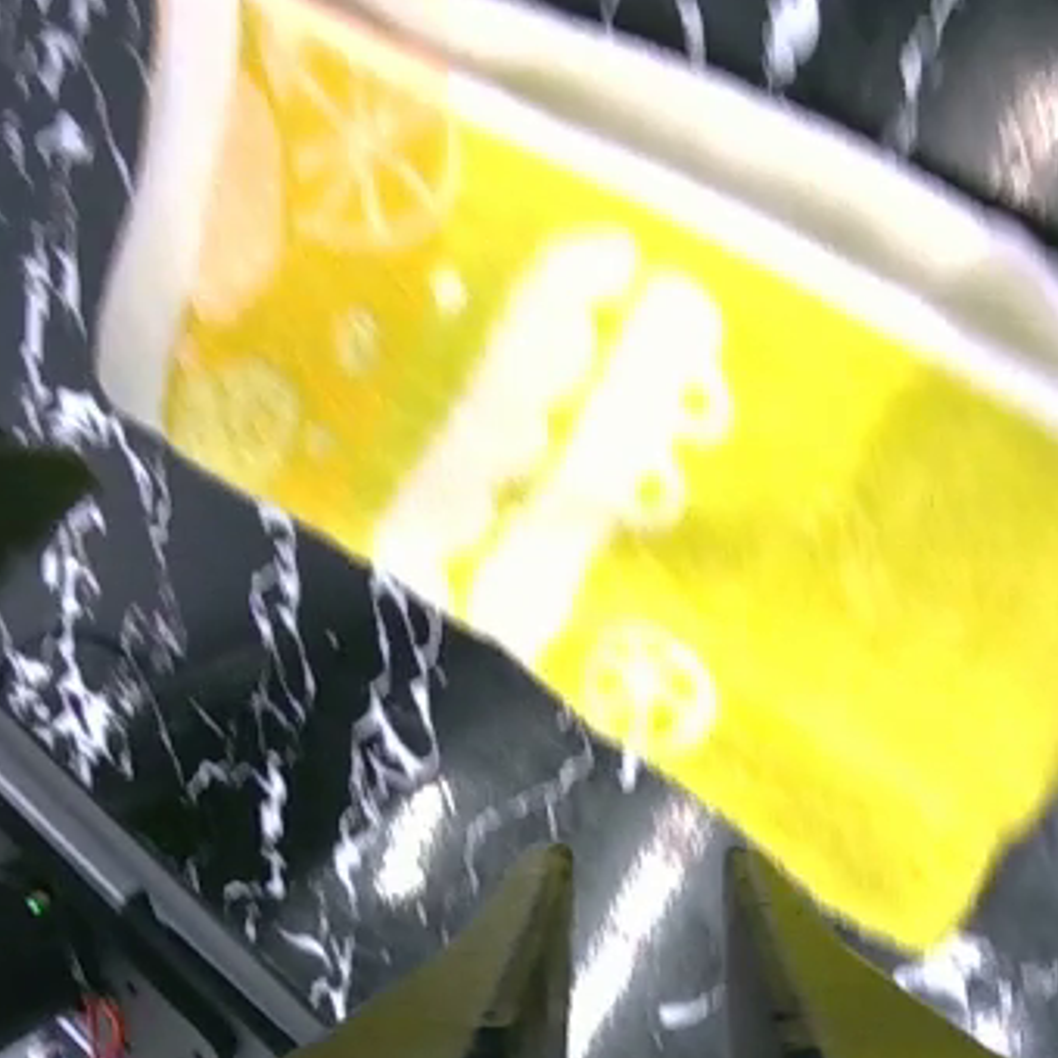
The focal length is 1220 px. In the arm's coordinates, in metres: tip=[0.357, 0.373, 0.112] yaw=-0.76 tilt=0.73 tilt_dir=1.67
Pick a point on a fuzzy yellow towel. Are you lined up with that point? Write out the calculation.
Fuzzy yellow towel: at (838, 505)
Going straight down, the gripper lands at: (927, 647)
Offset right in the picture ≈ -0.019 m
Offset up in the picture ≈ 0.022 m
Picture right, in the arm's axes = (cos(yaw), sin(yaw)) = (cos(-0.76), sin(-0.76)) = (0.725, -0.689)
Picture up, in the arm's axes = (-sin(yaw), cos(yaw)) = (0.689, 0.725)
Move = offset right * picture right + offset up * picture up = -0.019 * (0.725, -0.689) + 0.022 * (0.689, 0.725) = (0.001, 0.029) m
Goal = tip + move = (0.357, 0.373) + (0.001, 0.029) = (0.358, 0.402) m
Distance to move = sqrt(0.001^2 + 0.029^2) = 0.029 m
Lined up (within 0.02 m)? 0.029 >= 0.02, so no
